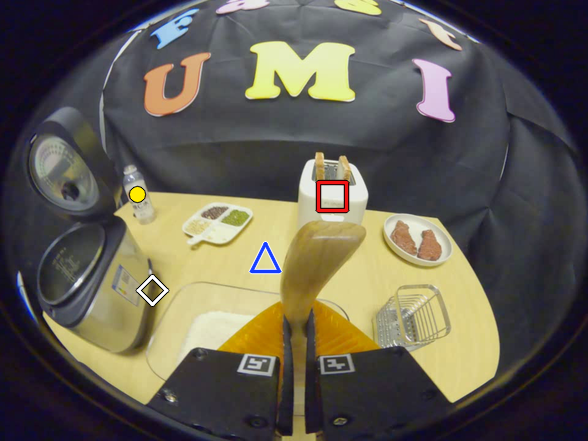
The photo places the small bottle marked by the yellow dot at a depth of 411 mm.
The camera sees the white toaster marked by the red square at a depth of 323 mm.
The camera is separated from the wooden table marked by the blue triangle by 412 mm.
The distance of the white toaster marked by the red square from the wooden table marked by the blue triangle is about 204 mm.
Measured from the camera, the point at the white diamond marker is 303 mm away.
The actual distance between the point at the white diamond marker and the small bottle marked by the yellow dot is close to 300 mm.
